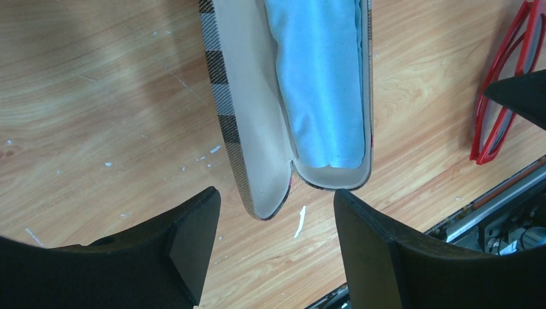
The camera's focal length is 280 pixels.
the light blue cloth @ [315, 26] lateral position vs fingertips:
right 22 mm
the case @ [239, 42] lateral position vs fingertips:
left 20 mm
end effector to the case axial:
57 mm
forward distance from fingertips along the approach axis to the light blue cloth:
90 mm
